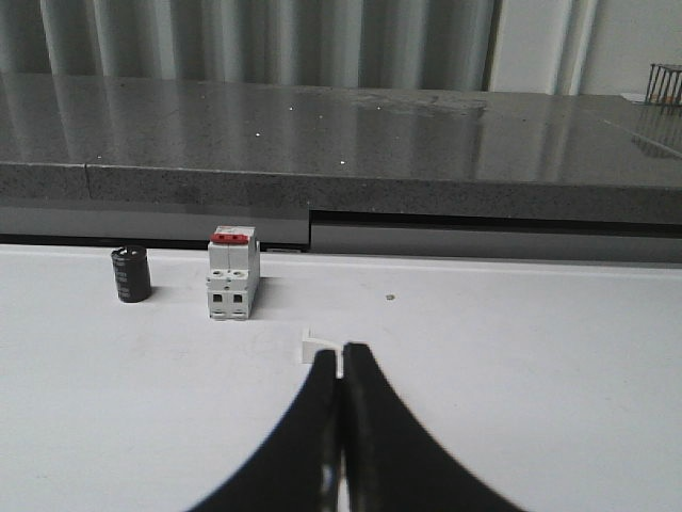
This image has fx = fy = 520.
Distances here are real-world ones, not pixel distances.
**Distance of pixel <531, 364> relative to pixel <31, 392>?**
roughly 14.9 inches

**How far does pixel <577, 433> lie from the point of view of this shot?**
roughly 14.2 inches

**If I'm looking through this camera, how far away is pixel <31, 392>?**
roughly 15.0 inches

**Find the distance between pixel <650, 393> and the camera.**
roughly 15.7 inches

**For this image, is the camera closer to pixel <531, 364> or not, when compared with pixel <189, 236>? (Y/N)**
Y

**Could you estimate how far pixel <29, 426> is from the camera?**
roughly 13.8 inches

